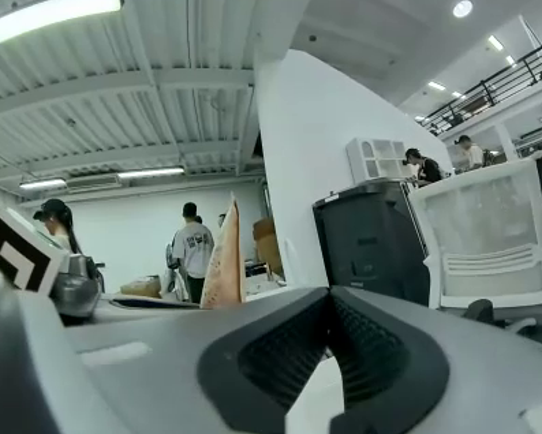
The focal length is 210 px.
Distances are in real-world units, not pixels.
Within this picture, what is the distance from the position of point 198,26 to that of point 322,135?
1.845m

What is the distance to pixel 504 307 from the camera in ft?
1.228

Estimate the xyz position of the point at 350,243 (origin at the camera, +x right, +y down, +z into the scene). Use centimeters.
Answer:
(46.9, 17.2, 118.9)

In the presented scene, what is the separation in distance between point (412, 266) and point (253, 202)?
3525mm

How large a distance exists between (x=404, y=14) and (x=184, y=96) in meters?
5.364

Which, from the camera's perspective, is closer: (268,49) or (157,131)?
(268,49)

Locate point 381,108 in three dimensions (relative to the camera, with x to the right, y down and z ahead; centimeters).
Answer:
(182.6, -186.3, 285.7)

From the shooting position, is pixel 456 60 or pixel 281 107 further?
pixel 456 60

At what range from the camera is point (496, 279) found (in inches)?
16.84

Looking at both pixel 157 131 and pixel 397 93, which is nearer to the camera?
pixel 157 131

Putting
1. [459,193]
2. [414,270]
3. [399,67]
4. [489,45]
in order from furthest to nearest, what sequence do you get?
[399,67] → [489,45] → [414,270] → [459,193]

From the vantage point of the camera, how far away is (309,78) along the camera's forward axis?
8.433 ft

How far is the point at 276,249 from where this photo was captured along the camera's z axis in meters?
2.289

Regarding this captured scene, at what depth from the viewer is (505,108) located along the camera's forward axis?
228.2cm

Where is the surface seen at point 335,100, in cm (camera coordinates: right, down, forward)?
(87.8, -172.2, 262.3)

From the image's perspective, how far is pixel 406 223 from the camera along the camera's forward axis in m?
1.036

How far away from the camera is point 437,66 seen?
11.160 feet

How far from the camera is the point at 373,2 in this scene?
8.898ft

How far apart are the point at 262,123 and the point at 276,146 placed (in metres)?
0.279

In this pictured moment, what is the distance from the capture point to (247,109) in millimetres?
2301

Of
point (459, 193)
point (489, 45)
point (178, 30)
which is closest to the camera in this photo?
point (459, 193)

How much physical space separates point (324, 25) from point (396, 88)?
10.118 feet

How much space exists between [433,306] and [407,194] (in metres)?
0.740
